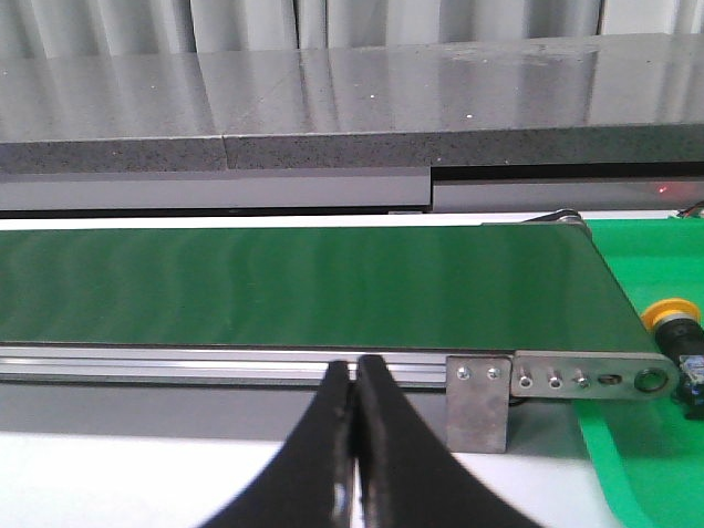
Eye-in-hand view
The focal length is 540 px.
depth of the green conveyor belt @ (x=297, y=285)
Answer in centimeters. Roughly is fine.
36
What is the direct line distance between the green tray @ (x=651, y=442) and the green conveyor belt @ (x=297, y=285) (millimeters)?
227
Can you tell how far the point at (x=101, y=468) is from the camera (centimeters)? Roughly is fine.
32
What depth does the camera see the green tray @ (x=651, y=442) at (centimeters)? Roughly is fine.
31
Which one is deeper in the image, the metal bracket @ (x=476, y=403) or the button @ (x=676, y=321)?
button
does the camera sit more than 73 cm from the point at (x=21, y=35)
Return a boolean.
true
